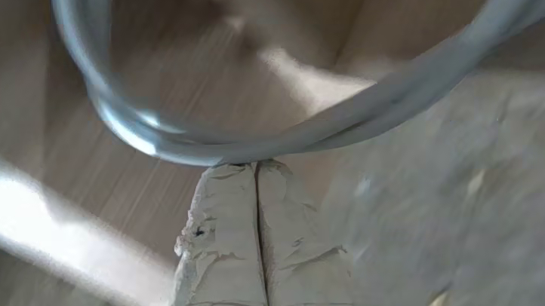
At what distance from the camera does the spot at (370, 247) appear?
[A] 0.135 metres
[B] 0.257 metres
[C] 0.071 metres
[B] 0.257 metres

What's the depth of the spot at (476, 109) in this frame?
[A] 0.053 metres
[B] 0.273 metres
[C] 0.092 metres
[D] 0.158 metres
[B] 0.273 metres

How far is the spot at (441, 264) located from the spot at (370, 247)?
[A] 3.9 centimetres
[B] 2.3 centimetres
[A] 3.9 centimetres

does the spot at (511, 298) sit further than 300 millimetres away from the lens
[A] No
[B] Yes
[A] No

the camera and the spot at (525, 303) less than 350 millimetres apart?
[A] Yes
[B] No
[A] Yes

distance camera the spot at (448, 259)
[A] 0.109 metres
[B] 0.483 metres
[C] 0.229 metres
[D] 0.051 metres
[C] 0.229 metres

